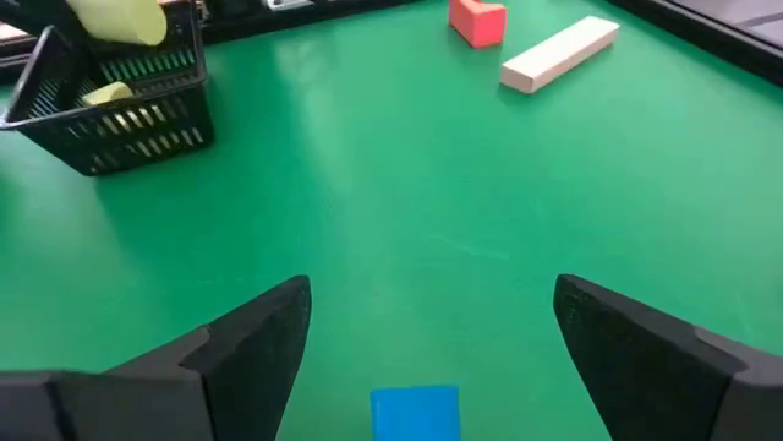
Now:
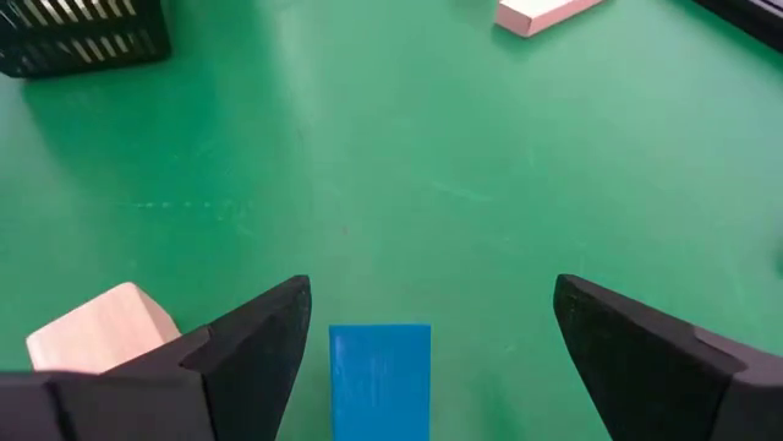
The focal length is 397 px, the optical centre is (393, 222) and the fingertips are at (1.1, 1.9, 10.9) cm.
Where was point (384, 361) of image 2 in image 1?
[419, 421]
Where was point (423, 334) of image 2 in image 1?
[452, 395]
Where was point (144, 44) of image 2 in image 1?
[193, 135]
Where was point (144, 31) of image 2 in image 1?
[193, 125]
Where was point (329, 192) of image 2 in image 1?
[361, 260]
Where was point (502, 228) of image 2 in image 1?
[519, 283]
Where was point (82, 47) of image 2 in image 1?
[144, 145]
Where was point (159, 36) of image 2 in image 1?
[205, 126]
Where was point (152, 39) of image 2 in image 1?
[199, 131]
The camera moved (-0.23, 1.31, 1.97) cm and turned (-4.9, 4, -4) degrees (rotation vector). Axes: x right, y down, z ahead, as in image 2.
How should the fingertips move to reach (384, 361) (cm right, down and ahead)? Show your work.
In image 1: (419, 421)
Lens distortion: small
With the camera's turn undone = (419, 421) rotated by (4.9, -4, 4) degrees = (379, 380)
Disparity in y = 380 - 361 = 19 px
Pixels from centre = 380 - 222 = 158 px
Depth = (focal length * move down - pixels from centre * move ahead) / disparity = (397 * 1.31 - 158 * 1.97) / 19 = (520.07 - 311.26) / 19 = 208.81 / 19 = 11.0 cm
Right of the camera = (x - centre x) * depth / focal length = (384 - 393) * 11.0 / 397 = -0.2 cm
Down from the camera = (y - centre y) * depth / focal length = (361 - 222) * 11.0 / 397 = 3.9 cm
From the fingertips = (right, down, depth) - fingertips = (-0.2, 3.9, 11.0) - (1.1, 1.9, 10.9) = (-1.3, 2.0, 0.1) cm
Between the fingers? no
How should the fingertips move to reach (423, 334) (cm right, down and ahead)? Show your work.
In image 1: (452, 395)
Lens distortion: small
With the camera's turn undone = (452, 395) rotated by (4.9, -4, 4) degrees = (412, 358)
Disparity in y = 358 - 334 = 24 px
Pixels from centre = 358 - 222 = 136 px
Depth = (focal length * move down - pixels from centre * move ahead) / disparity = (397 * 1.31 - 136 * 1.97) / 24 = (520.07 - 267.92) / 24 = 252.15 / 24 = 10.5 cm
Right of the camera = (x - centre x) * depth / focal length = (423 - 393) * 10.5 / 397 = 0.8 cm
Down from the camera = (y - centre y) * depth / focal length = (334 - 222) * 10.5 / 397 = 3.0 cm
From the fingertips = (right, down, depth) - fingertips = (0.8, 3.0, 10.5) - (1.1, 1.9, 10.9) = (-0.3, 1.1, -0.4) cm
Between the fingers? yes
